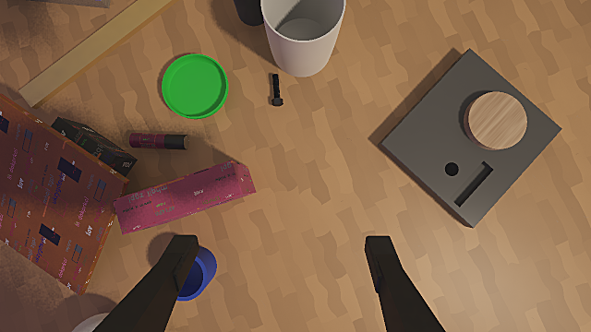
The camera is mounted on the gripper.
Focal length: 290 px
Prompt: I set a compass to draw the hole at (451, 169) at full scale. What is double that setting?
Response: About 1.2 centimeters.

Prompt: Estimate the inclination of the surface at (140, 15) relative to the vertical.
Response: About 90°.

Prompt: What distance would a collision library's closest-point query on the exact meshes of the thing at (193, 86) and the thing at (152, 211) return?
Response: About 5.6 centimeters.

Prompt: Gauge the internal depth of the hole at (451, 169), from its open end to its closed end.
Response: About 1.3 centimeters.

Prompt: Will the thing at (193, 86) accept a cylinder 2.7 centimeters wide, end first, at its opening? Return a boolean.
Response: True

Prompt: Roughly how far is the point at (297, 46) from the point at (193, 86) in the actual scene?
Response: About 11.8 centimeters.

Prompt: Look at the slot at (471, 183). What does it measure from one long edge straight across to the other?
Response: About 1.2 centimeters.

